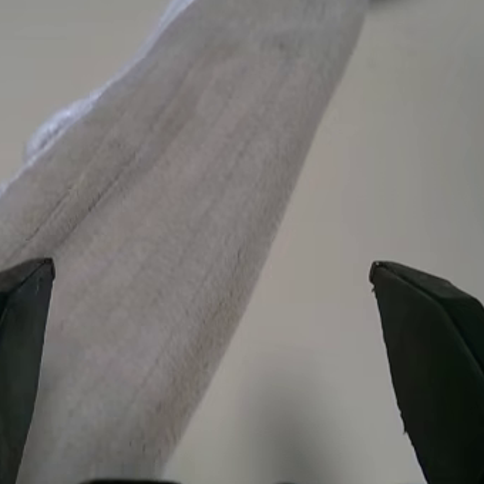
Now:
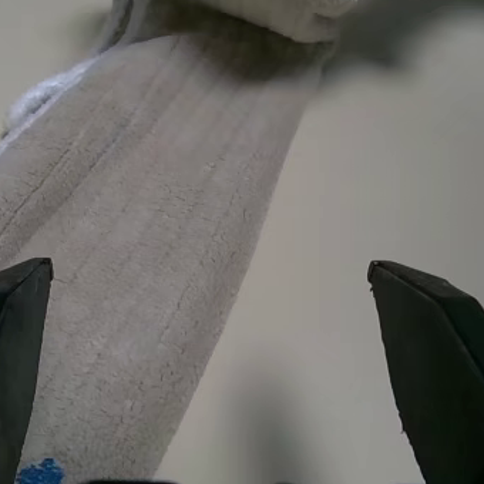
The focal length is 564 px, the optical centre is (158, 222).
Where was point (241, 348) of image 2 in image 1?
[252, 353]
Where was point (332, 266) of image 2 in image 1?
[341, 266]
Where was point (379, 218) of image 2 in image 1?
[388, 214]
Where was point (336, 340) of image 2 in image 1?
[347, 341]
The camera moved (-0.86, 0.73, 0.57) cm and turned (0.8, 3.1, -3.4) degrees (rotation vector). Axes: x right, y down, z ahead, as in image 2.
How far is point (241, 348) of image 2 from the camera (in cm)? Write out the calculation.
Same point in image 1: (252, 353)
Lens distortion: small
Without the rotation = (252, 353) rotated by (-0.8, -3.1, 3.4) degrees = (213, 365)
Parallax in x = 213 − 241 = -28 px
Pixels from centre = 213 − 158 = 55 px
Depth = (focal length × move right − pixels from centre × move ahead) ÷ parallax = (564 × (-0.86) − 55 × 0.57) ÷ (-28) = (-485.04 − 31.35) ÷ (-28) = -516.39 ÷ (-28) = 18.4 cm
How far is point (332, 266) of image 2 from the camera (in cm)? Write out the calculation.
Same point in image 1: (341, 266)
Lens distortion: small
Without the rotation = (341, 266) rotated by (-0.8, -3.1, 3.4) degrees = (305, 283)
Parallax in x = 305 − 332 = -27 px
Pixels from centre = 305 − 158 = 147 px
Depth = (focal length × move right − pixels from centre × move ahead) ÷ parallax = (564 × (-0.86) − 147 × 0.57) ÷ (-27) = (-485.04 − 83.79) ÷ (-27) = -568.83 ÷ (-27) = 21.1 cm
